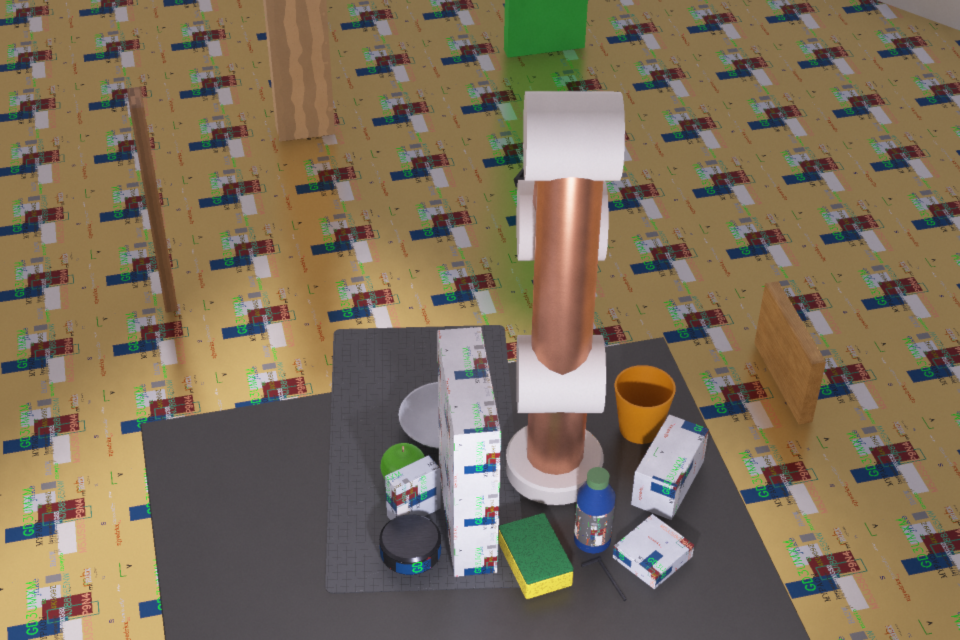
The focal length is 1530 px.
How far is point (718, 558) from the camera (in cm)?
212.6
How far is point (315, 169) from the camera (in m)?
4.336
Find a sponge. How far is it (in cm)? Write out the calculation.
Pixel: (535, 555)
Endpoints: (519, 520), (552, 590)
Apparent span = √((552 - 519)² + (590 - 520)²) = 77 px
Real span ≈ 11.0 cm
Distance from the camera = focal length × real span / apparent span = 1530 × 11.0 / 77 = 218.6 cm
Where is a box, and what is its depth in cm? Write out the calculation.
Pixel: (669, 467)
Endpoints: (646, 509), (693, 423)
Apparent span = √((693 - 646)² + (509 - 423)²) = 98 px
Real span ≈ 14.4 cm
Distance from the camera = focal length × real span / apparent span = 1530 × 14.4 / 98 = 224.8 cm
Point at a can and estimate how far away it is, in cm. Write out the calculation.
Pixel: (410, 544)
Endpoints: (380, 544), (440, 544)
Apparent span = 440 - 380 = 60 px
Real span ≈ 8.2 cm
Distance from the camera = focal length × real span / apparent span = 1530 × 8.2 / 60 = 209.1 cm
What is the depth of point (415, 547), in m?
2.088
